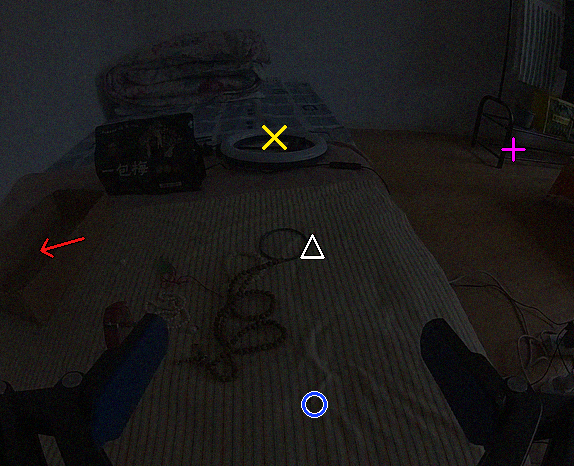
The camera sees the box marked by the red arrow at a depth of 0.424 m.
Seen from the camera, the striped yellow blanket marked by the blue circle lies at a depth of 0.261 m.
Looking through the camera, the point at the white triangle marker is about 0.443 m away.
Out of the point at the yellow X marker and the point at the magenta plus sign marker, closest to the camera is the point at the yellow X marker.
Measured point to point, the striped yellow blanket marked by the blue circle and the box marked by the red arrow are 0.517 m apart.
